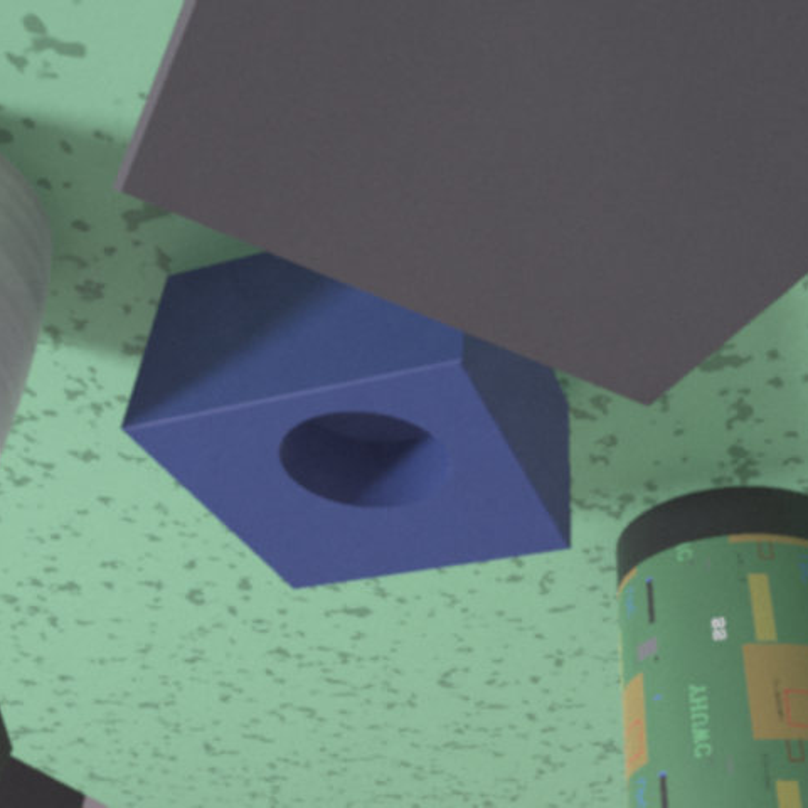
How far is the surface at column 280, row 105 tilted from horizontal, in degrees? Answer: 0
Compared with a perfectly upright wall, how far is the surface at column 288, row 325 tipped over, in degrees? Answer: 0
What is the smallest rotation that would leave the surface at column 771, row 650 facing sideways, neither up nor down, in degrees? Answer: 0
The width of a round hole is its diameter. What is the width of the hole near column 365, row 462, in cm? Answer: 3
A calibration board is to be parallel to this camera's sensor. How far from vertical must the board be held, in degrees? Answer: 37
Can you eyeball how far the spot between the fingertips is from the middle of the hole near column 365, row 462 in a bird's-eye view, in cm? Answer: 8
